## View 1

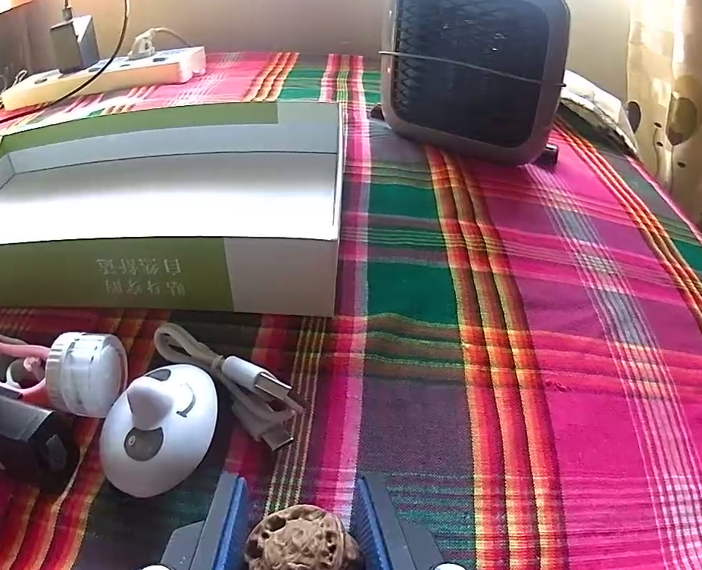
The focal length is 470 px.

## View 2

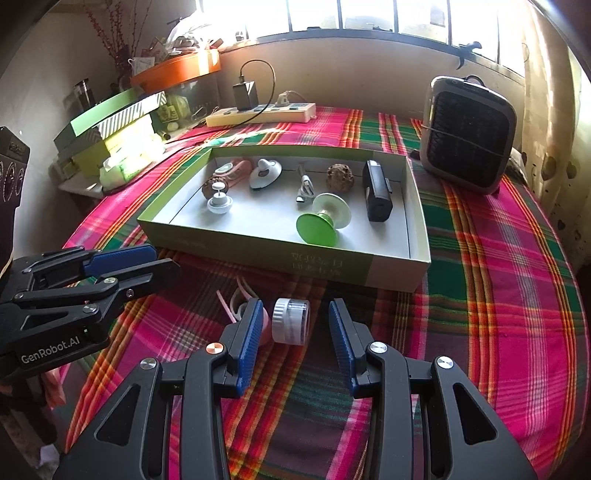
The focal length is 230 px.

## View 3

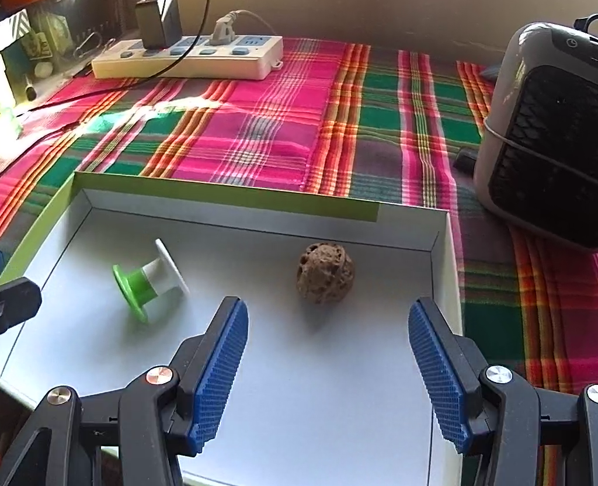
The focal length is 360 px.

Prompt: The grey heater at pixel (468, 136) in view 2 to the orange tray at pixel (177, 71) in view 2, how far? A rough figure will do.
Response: About 62 cm.

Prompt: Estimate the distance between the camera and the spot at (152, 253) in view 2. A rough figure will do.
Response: About 15 cm.

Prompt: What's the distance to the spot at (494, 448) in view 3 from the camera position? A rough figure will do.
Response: About 5 cm.

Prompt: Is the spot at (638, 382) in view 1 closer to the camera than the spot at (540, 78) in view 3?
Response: Nope.

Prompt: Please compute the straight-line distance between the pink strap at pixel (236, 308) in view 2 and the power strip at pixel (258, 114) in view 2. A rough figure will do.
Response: About 41 cm.

